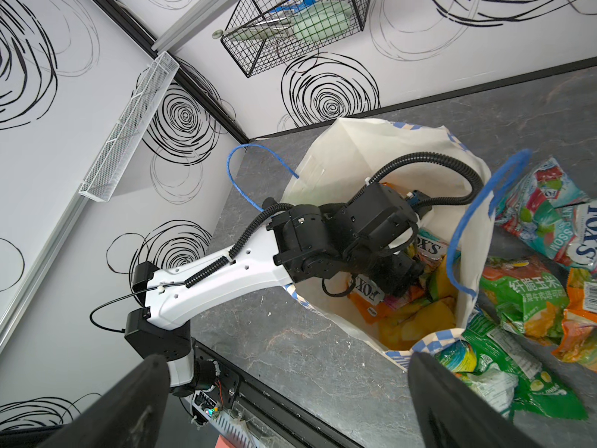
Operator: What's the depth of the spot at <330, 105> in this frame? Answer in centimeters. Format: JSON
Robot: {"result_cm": 80.3}
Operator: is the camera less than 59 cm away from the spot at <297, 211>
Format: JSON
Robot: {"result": true}
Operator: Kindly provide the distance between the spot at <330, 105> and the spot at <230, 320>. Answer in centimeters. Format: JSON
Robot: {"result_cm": 68.2}
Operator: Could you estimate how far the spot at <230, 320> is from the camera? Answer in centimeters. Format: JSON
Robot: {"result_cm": 69.8}
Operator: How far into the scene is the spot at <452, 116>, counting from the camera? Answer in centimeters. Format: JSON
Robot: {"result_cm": 59.0}
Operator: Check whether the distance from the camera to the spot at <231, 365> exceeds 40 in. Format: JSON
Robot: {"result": false}
